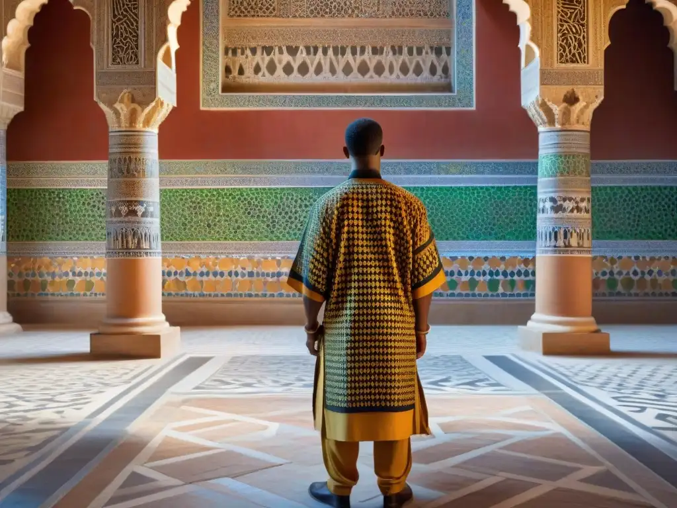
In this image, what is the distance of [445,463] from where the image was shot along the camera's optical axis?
3.33 m

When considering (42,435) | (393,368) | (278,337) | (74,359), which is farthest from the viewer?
(278,337)

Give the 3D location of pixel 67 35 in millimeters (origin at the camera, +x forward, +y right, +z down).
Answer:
(9328, -3161, -2551)

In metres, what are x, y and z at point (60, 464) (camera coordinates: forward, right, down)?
(3.29, -1.15, 0.87)

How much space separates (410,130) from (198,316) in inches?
130

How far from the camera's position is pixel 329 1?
9.50m

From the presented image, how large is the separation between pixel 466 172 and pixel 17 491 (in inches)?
281

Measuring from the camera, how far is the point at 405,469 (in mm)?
2773

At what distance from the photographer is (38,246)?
9.45 m

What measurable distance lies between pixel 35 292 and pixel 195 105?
2902mm

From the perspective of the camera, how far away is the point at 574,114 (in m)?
6.80

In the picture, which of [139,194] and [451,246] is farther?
[451,246]

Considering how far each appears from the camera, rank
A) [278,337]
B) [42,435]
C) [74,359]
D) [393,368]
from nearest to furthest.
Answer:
[393,368] → [42,435] → [74,359] → [278,337]

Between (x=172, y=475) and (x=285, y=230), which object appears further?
(x=285, y=230)

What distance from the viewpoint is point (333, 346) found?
9.02ft

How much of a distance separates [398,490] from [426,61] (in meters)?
7.48

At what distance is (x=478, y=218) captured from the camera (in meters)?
9.33

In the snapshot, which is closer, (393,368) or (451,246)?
(393,368)

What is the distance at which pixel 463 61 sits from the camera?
30.6 feet

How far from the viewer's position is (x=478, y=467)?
3258 millimetres

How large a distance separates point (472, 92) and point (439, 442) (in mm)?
6329

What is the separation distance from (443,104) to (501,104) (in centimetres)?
67

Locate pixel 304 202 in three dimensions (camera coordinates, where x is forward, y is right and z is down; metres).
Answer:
(9.34, -0.40, -0.60)
